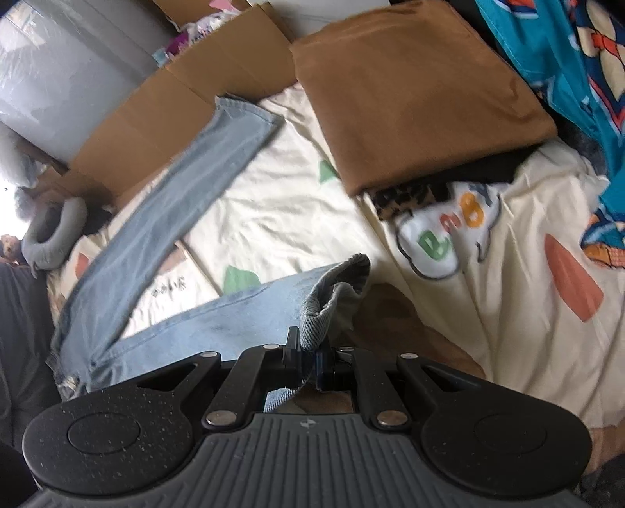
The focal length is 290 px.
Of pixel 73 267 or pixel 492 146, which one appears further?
pixel 73 267

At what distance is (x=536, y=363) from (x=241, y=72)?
640 mm

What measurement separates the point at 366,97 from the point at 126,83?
61.3 centimetres

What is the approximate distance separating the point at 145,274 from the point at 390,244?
1.492ft

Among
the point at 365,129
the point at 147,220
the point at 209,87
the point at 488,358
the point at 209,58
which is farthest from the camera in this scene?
the point at 147,220

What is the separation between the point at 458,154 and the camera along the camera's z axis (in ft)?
0.80

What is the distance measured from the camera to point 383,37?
0.899 ft

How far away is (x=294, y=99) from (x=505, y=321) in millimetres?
476

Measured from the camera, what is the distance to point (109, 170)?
0.69 metres

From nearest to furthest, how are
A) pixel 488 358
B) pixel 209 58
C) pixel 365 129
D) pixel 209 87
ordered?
1. pixel 488 358
2. pixel 365 129
3. pixel 209 58
4. pixel 209 87

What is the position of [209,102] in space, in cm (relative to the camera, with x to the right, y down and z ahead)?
(-21.6, -36.2, 52.6)

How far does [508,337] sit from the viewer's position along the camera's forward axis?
22.8 centimetres

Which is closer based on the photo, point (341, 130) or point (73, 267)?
point (341, 130)

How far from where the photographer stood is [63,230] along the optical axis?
0.64 meters

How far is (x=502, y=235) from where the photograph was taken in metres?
0.25

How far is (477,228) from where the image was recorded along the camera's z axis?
274 mm

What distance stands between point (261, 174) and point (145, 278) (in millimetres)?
301

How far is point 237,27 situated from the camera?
36.1 centimetres

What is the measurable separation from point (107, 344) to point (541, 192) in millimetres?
787

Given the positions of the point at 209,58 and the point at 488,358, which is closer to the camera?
the point at 488,358

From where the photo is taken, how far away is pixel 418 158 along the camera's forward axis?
0.26m

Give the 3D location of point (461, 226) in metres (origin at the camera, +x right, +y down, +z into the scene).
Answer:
(0.163, -0.048, 0.282)

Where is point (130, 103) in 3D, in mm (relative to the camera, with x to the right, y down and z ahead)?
(-412, -384, 493)
